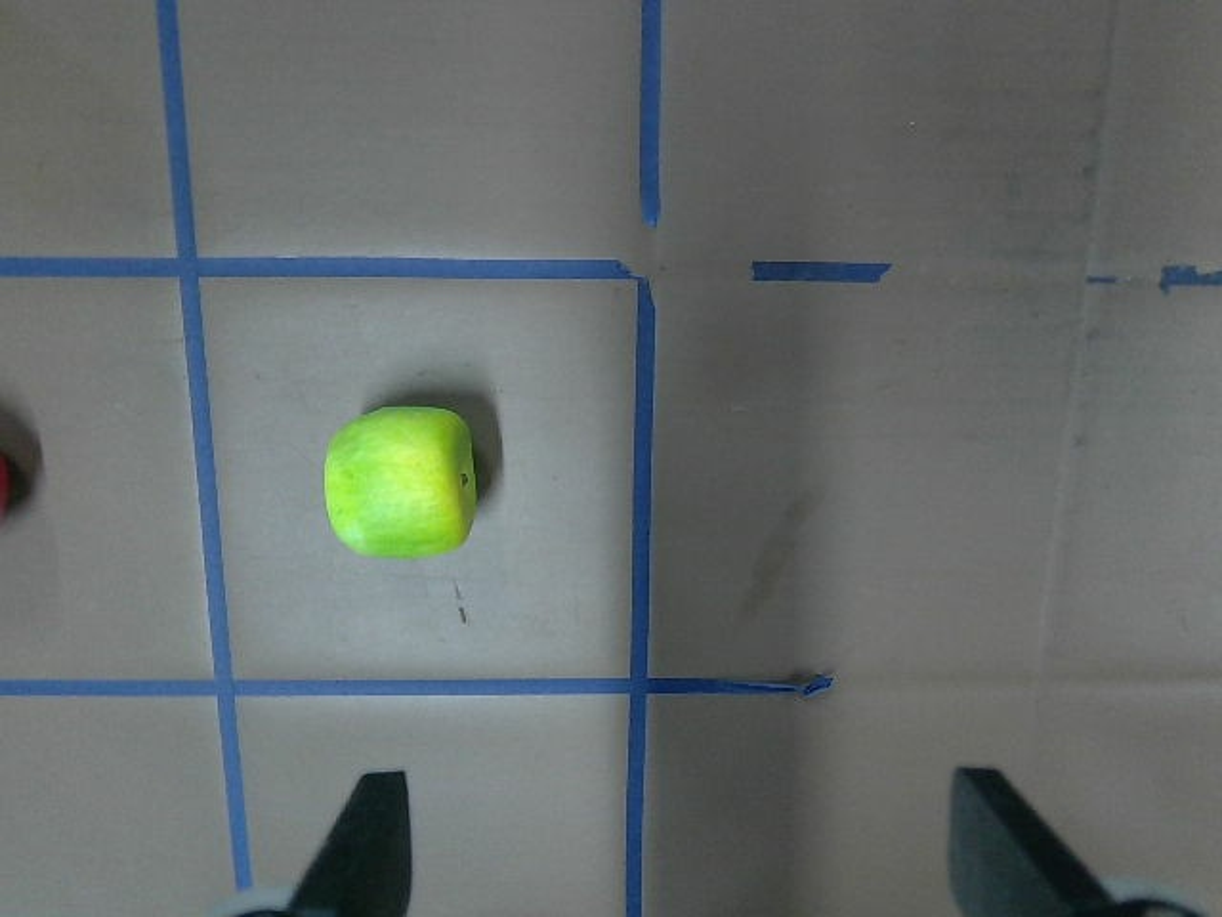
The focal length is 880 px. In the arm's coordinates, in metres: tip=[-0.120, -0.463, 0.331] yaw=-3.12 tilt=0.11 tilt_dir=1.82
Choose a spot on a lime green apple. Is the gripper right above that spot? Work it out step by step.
Lime green apple: at (400, 484)
Where the gripper would land: (623, 439)
Offset right in the image ≈ -0.107 m
Offset up in the image ≈ -0.006 m
Image right, in the arm's axes = (cos(yaw), sin(yaw)) = (cos(-3.12), sin(-3.12)) = (-1.000, -0.022)
Image up, in the arm's axes = (-sin(yaw), cos(yaw)) = (0.022, -1.000)
Move = offset right * image right + offset up * image up = -0.107 * (-1.000, -0.022) + (-0.006) * (0.022, -1.000) = (0.107, 0.008) m
Target = tip + move = (-0.120, -0.463) + (0.107, 0.008) = (-0.013, -0.455) m
Distance to move = sqrt(0.107^2 + 0.008^2) = 0.107 m
Lined up (within 0.02 m)? 0.107 >= 0.02, so no
